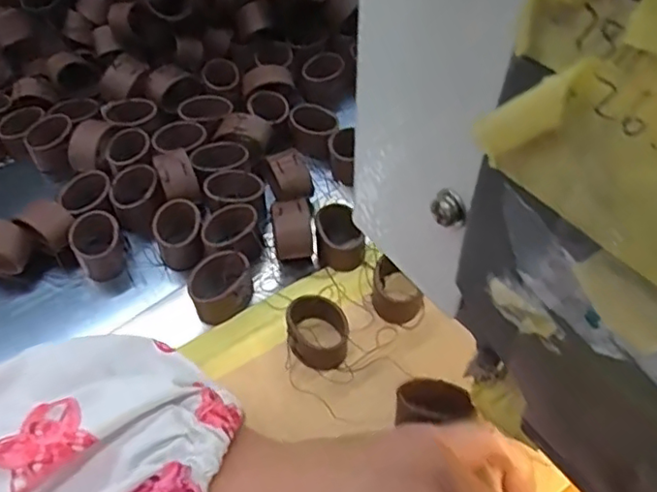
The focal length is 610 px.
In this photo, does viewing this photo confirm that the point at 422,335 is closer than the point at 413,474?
No

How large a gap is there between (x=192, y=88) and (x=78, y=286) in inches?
5.69

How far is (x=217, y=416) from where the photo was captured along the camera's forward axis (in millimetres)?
208

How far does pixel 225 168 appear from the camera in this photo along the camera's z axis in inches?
13.13

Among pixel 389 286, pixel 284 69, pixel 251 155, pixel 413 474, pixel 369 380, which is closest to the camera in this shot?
pixel 413 474

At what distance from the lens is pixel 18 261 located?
1.010 ft

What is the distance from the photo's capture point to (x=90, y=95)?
0.399 metres

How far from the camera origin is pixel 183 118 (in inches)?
14.36

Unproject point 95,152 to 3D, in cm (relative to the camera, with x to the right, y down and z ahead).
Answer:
(-13.3, -5.4, 34.8)

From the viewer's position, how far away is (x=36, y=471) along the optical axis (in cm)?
18.1

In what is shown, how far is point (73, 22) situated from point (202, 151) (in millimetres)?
149

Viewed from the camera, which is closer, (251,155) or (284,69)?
(251,155)

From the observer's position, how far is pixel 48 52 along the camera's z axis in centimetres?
39.8

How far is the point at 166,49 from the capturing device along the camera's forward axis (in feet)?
1.270

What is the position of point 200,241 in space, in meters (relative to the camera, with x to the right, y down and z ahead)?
(-0.064, -0.002, 0.304)

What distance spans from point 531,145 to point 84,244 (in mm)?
272

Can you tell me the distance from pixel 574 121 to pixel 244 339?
0.226 m

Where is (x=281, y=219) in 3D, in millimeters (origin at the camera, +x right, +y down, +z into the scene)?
(-23, -13, 298)

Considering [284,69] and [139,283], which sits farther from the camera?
[284,69]

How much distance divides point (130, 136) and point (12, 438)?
20.6cm

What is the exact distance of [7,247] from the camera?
0.303 metres

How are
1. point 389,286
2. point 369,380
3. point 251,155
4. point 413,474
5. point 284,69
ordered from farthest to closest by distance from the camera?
1. point 284,69
2. point 251,155
3. point 389,286
4. point 369,380
5. point 413,474
